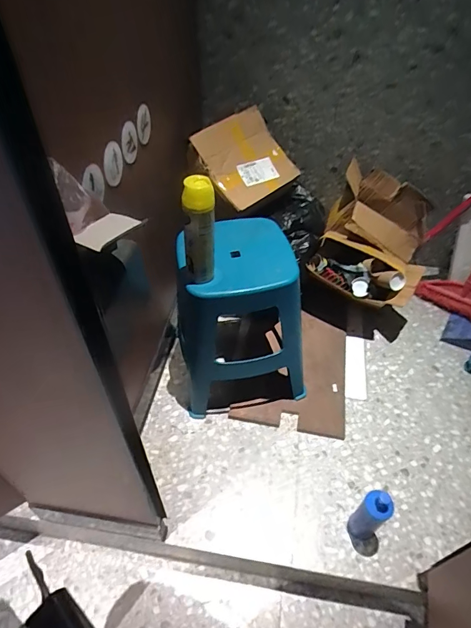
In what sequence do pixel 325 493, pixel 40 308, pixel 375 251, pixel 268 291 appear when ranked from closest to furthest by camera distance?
pixel 40 308
pixel 268 291
pixel 325 493
pixel 375 251

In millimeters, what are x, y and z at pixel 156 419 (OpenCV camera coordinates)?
(-227, 302, 1166)

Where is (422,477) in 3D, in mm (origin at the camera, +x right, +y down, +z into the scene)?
(489, 428, 1062)

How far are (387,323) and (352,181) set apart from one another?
49.0 centimetres

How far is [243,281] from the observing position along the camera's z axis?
95.2cm

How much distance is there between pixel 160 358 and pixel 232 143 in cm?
68.3

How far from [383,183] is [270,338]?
639 millimetres

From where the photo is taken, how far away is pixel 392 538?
0.973m

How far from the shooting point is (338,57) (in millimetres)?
1103

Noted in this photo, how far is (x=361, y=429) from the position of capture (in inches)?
45.70

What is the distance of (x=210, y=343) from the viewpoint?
102.6 centimetres

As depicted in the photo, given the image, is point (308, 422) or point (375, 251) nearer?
point (308, 422)

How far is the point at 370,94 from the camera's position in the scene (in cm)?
116.4

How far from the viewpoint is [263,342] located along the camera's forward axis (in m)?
1.346

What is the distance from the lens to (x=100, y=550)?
106.1 centimetres

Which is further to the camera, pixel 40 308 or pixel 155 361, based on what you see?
pixel 155 361

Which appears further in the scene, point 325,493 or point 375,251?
point 375,251

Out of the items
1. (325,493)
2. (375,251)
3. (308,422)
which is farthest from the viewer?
(375,251)

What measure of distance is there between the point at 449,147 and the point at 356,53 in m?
0.416

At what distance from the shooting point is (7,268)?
461 millimetres

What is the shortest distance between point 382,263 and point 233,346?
0.544 meters

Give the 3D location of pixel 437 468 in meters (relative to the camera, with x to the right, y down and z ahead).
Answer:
(0.537, 0.411, 1.080)

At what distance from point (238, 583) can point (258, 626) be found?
98 mm
